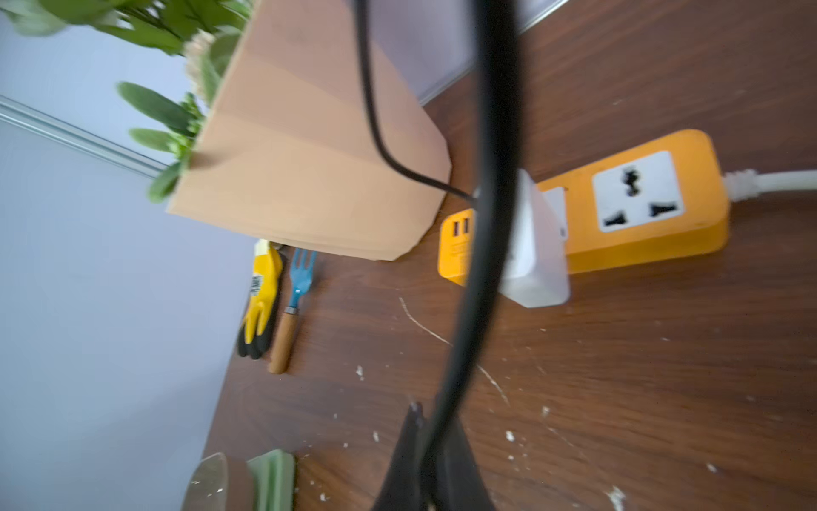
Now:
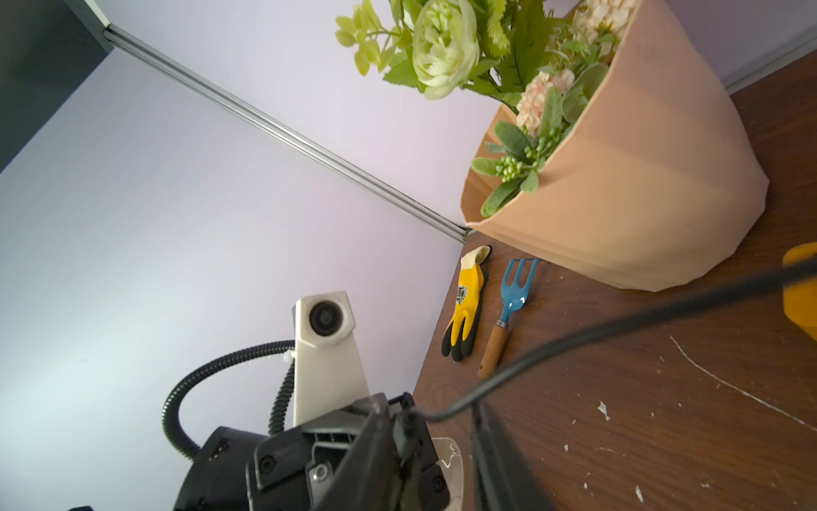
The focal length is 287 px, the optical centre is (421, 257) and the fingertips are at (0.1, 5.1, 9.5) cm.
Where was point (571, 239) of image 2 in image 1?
[271, 220]
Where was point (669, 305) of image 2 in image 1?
[404, 270]
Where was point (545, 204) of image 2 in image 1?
[222, 186]
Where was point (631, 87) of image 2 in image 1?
[269, 63]
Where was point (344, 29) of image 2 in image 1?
out of view
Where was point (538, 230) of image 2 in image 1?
[232, 214]
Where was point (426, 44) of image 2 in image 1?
out of view
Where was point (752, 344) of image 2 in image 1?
[437, 294]
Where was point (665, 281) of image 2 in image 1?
[392, 251]
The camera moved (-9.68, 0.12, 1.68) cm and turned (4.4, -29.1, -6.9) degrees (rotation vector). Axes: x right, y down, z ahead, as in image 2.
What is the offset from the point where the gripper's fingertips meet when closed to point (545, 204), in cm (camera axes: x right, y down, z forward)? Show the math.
Same point in image 1: (222, 186)
Lens distortion: small
With the camera's turn undone = (222, 186) rotated by (-4.4, 29.1, 6.9) degrees = (400, 208)
Shift in x = 400 − 545 = -145 px
Pixels from centre = 400 − 421 = -21 px
Depth = (focal length × move right − pixels from centre × move ahead) ÷ shift = (287 × (-9.68) − (-21) × 1.68) ÷ (-145) = (-2778.16 − (-35.28)) ÷ (-145) = -2742.88 ÷ (-145) = 18.9 cm
Right of the camera ≈ 8.1 cm
Down from the camera ≈ -3.3 cm
Offset = (right, down, depth) − fingertips = (8.1, -3.3, 18.9) − (0.1, 5.1, 9.5) = (8.0, -8.4, 9.4) cm
Between the fingers? no
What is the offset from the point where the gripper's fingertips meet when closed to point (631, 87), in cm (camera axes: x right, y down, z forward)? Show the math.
Same point in image 1: (269, 63)
Lens distortion: small
With the camera's turn undone = (269, 63) rotated by (-4.4, 29.1, 6.9) degrees = (449, 104)
Shift in x = 449 − 631 = -182 px
Pixels from centre = 449 − 421 = 28 px
Depth = (focal length × move right − pixels from centre × move ahead) ÷ shift = (287 × (-9.68) − 28 × 1.68) ÷ (-182) = (-2778.16 − 47.04) ÷ (-182) = -2825.2 ÷ (-182) = 15.5 cm
Right of the camera ≈ 11.3 cm
Down from the camera ≈ -8.6 cm
Offset = (right, down, depth) − fingertips = (11.3, -8.6, 15.5) − (0.1, 5.1, 9.5) = (11.2, -13.7, 6.0) cm
Between the fingers? no
